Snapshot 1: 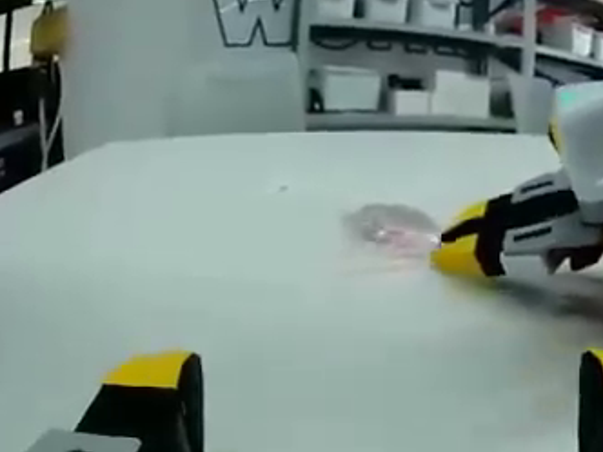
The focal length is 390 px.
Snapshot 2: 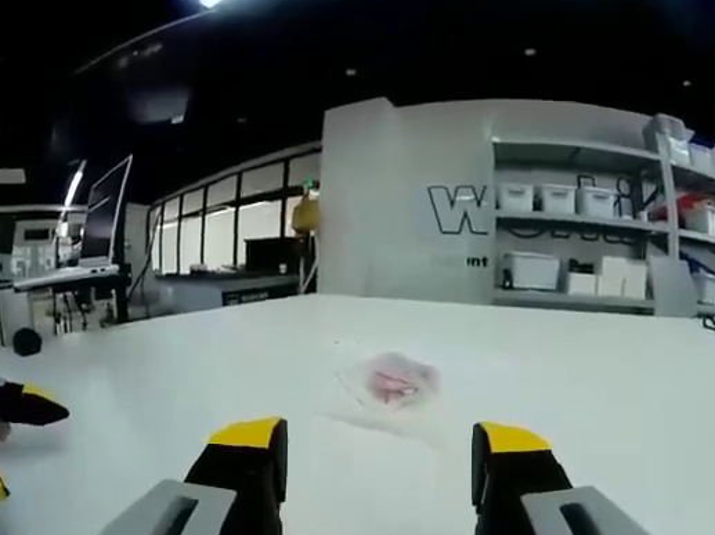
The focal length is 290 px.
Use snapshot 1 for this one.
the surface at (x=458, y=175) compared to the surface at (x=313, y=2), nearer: The surface at (x=458, y=175)
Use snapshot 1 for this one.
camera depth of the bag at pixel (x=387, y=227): 0.36 m
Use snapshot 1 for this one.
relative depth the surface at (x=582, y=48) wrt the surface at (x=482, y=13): -0.38 m
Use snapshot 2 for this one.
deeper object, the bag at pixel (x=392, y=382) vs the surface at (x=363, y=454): The bag at pixel (x=392, y=382)
